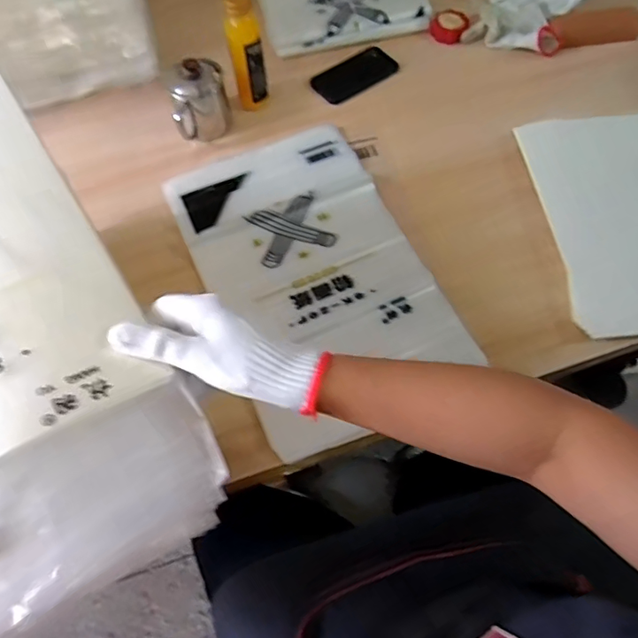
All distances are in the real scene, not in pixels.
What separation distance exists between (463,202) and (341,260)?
0.675 feet

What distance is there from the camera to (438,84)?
825 mm

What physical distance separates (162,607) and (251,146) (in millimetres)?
1067

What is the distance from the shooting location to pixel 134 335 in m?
0.345

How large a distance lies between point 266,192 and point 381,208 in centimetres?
17.0

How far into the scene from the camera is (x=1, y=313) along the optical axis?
347mm

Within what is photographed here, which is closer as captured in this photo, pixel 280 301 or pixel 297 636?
pixel 297 636

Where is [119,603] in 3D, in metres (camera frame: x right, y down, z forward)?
(-0.472, 0.672, 1.209)

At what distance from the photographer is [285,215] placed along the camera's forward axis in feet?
2.399

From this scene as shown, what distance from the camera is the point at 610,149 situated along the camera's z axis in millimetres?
799

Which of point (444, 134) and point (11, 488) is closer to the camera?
point (11, 488)

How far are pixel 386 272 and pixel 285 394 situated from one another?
383 millimetres

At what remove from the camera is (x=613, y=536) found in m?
0.320

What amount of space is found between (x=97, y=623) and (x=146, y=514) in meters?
1.138

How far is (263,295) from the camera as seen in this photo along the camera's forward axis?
683 mm

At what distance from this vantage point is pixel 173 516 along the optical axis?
314 mm

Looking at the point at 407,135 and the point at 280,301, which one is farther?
the point at 407,135

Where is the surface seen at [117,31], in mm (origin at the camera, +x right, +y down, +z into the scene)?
(-315, -450, 800)

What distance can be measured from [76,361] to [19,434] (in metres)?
0.055

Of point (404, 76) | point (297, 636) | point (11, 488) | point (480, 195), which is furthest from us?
point (404, 76)

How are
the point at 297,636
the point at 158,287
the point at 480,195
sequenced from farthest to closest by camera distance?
1. the point at 480,195
2. the point at 158,287
3. the point at 297,636

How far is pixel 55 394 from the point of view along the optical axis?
327mm

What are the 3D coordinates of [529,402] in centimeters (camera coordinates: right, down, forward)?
(14.6, 5.8, 35.3)
